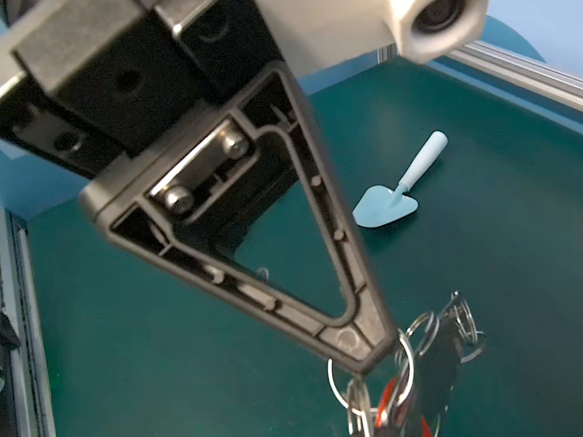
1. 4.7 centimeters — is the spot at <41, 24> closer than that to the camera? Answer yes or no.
no
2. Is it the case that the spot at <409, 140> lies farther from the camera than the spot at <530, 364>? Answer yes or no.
yes
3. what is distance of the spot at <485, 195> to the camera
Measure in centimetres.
49.6 centimeters
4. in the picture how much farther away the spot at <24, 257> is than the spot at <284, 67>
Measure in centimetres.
48.3 centimeters
